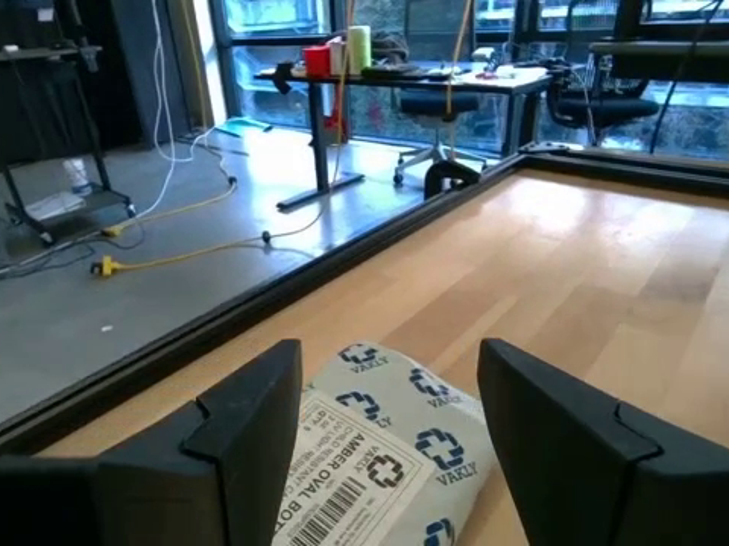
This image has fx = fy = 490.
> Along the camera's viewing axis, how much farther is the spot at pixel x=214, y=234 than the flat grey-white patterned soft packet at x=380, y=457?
265.7 cm.
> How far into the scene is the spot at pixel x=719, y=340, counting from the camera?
39.0 cm.
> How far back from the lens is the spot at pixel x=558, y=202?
66.1 cm.
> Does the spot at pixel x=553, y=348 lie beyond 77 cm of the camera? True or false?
False.
